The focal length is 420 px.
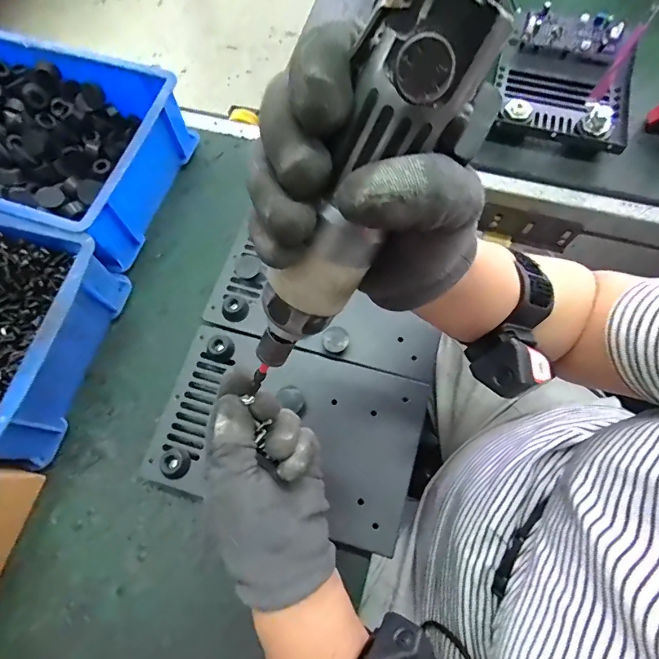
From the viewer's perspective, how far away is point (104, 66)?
46.0cm

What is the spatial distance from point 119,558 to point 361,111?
0.390 metres

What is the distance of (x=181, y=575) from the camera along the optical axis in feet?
1.135

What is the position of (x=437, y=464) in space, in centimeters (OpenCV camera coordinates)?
(16.8, 21.1, 63.9)

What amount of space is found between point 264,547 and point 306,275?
163 millimetres

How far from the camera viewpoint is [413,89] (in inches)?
5.22

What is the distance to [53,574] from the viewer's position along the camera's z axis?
0.347 m

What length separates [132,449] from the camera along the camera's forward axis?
381mm

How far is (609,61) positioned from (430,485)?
1.810 feet

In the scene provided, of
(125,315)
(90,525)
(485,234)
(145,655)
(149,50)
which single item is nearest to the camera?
(145,655)

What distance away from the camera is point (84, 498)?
37.2 cm

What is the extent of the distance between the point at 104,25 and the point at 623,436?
939mm

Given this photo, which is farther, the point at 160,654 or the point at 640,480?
the point at 160,654

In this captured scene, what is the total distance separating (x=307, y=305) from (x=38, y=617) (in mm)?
366

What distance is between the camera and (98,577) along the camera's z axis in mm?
346

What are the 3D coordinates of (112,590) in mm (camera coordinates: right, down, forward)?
(-181, 219, 342)

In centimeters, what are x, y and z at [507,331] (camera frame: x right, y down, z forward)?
(11.6, 0.2, 27.0)

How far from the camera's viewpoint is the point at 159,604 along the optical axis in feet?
1.107

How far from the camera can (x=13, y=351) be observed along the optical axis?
0.355m

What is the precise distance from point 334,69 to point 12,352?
360 mm

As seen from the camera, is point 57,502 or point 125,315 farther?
point 125,315

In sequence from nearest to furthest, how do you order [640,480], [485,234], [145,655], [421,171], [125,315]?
[421,171]
[640,480]
[145,655]
[125,315]
[485,234]
